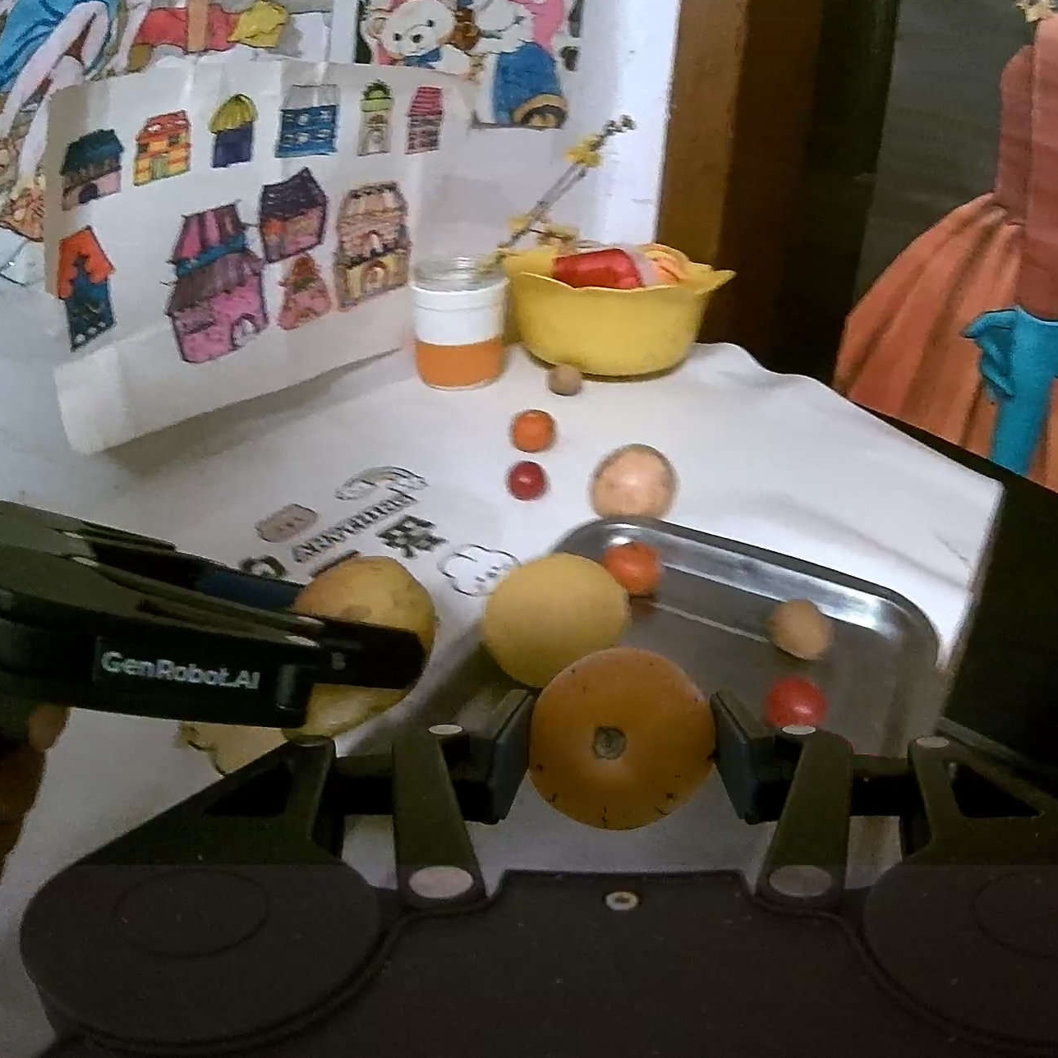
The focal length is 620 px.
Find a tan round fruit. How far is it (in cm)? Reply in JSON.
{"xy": [622, 734], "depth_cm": 13.1}
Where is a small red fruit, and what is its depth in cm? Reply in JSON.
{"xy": [795, 701], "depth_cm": 23.9}
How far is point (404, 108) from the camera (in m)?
0.379
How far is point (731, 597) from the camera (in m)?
0.319
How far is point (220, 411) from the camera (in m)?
0.384
